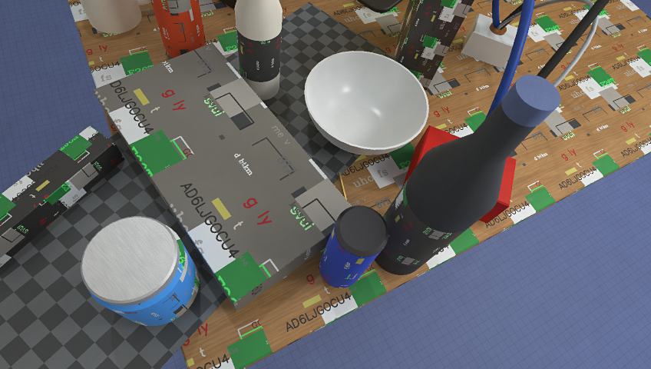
Measure the straight-line distance from the box seen at (225,169) to the can seen at (352,245).
=> approx. 7.9 inches
The can seen at (352,245) and pixel (144,107): which of them is farther from the lens?
=> pixel (144,107)
camera-to-pixel (202,68) minus camera-to-box seen at (225,169)?
=> approx. 2.8 inches
What's the camera's distance to the bowl seen at (365,102)?
=> approx. 24.0 inches
